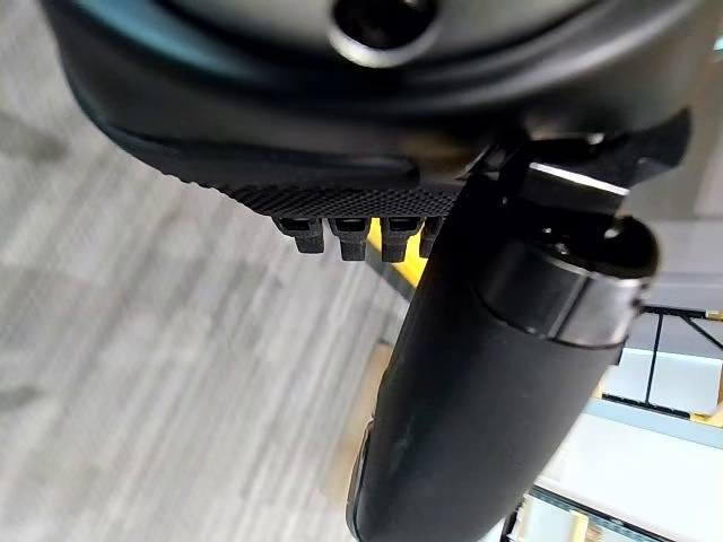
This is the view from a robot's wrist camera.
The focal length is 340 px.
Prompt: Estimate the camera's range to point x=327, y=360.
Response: about 1075 millimetres

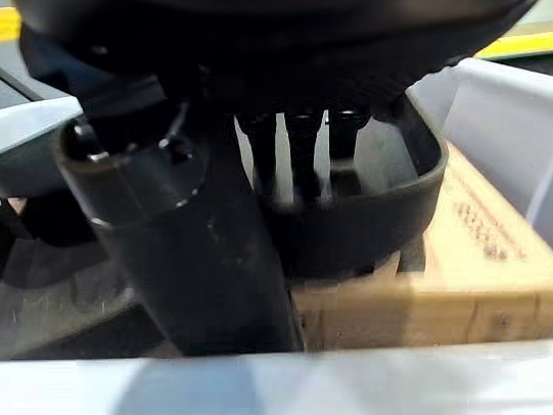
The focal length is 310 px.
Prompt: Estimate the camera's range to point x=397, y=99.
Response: about 167 millimetres

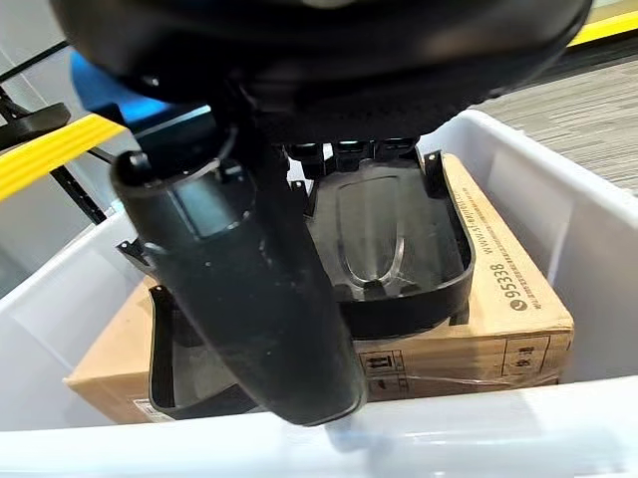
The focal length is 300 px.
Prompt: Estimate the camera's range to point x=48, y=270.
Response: about 330 millimetres

